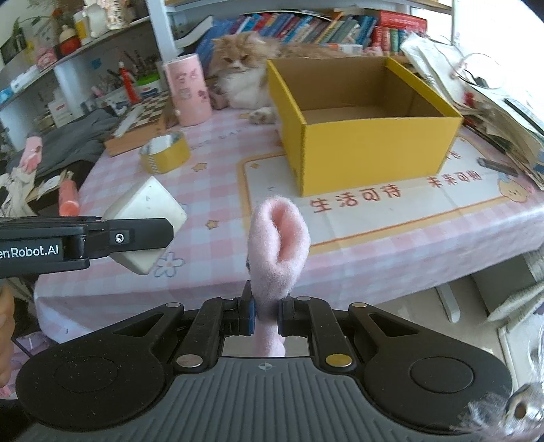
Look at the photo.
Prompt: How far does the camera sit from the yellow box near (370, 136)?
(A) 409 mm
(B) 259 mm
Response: (B) 259 mm

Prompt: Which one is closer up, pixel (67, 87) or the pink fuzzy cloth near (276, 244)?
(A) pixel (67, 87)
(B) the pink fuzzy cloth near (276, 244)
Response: (B) the pink fuzzy cloth near (276, 244)

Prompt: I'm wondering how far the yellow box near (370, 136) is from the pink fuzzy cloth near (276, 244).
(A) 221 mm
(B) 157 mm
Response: (A) 221 mm

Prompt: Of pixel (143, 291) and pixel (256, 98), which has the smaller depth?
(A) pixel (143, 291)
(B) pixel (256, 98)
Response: (A) pixel (143, 291)

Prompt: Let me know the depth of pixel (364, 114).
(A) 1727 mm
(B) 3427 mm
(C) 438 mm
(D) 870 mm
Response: (C) 438 mm

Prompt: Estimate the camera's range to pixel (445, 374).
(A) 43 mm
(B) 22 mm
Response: (A) 43 mm

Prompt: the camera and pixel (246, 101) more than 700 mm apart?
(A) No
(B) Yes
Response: (A) No

